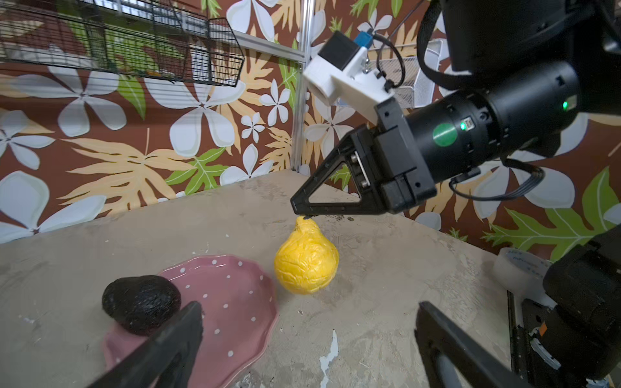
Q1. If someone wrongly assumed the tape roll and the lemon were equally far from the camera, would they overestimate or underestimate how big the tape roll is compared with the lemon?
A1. underestimate

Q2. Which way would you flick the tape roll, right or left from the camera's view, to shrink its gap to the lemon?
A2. left

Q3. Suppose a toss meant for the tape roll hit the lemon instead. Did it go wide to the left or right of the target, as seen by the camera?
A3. left

